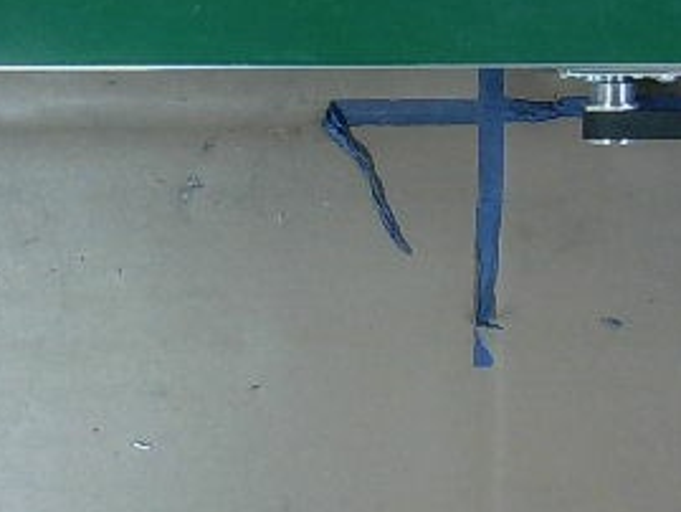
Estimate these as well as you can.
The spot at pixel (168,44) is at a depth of 38.5 cm.
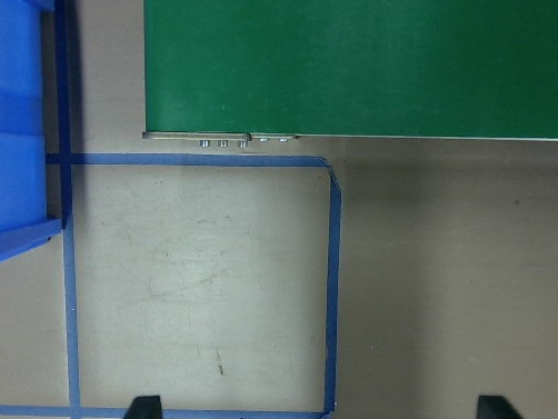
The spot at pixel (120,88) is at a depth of 45.0 cm.
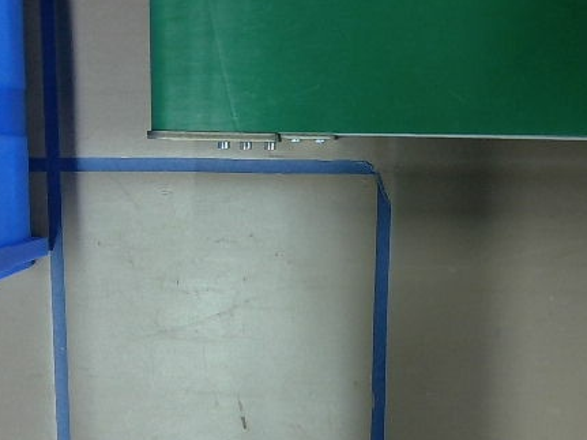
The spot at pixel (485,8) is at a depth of 37.1 cm.
